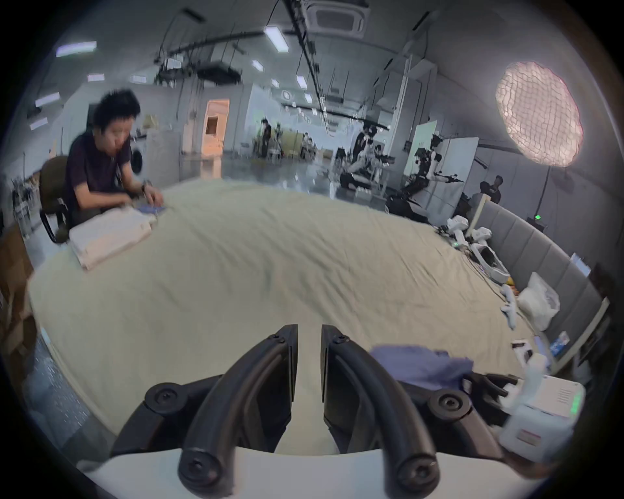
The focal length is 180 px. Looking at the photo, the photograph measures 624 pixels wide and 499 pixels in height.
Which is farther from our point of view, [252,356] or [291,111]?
[291,111]

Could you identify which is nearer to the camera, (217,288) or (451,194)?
(217,288)

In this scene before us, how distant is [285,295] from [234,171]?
413.2 centimetres

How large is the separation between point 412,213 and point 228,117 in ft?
22.12

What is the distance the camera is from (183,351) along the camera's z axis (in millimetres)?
190

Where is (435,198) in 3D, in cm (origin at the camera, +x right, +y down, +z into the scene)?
(233.2, -96.9, 290.6)

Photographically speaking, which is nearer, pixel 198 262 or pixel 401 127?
pixel 198 262

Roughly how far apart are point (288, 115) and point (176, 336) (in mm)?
7564

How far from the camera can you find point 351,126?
5651mm

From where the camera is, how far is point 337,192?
3586 mm

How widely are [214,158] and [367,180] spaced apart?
4.69 meters

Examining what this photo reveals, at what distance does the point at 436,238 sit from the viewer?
88.4 cm

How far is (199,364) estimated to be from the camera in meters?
0.18

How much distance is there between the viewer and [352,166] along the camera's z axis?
3793 mm

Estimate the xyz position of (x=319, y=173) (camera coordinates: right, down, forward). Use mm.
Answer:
(207, -2227, 5070)

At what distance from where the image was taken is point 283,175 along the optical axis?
3.98 m

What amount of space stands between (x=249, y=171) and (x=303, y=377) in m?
4.39

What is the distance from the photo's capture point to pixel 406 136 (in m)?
4.57

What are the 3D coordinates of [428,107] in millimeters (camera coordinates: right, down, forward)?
(3729, -4592, 3922)

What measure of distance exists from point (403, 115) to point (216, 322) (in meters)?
6.61

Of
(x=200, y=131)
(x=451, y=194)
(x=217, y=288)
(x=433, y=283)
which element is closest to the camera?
(x=217, y=288)

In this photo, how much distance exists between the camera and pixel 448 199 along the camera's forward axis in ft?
8.15

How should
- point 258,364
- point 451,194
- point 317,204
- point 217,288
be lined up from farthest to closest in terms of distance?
point 451,194
point 317,204
point 217,288
point 258,364
